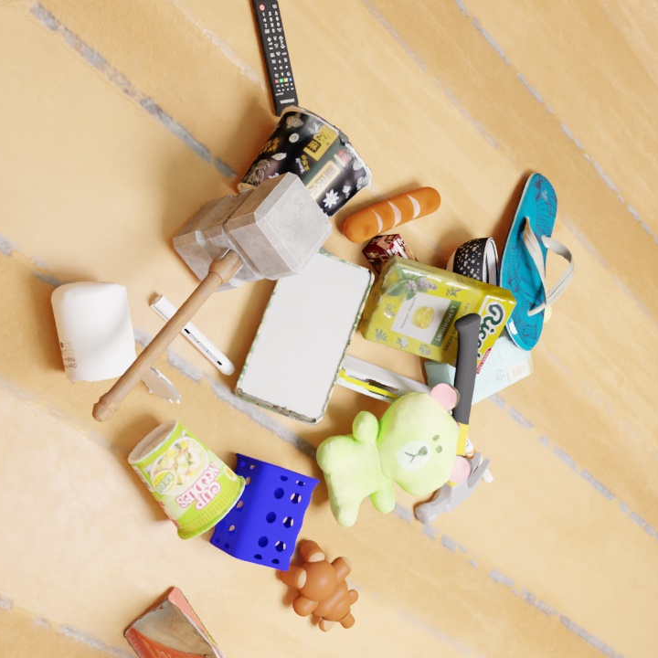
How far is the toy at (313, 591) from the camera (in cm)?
109.1
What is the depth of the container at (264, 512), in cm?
101.0
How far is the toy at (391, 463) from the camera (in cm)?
108.6
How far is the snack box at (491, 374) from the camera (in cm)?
122.9
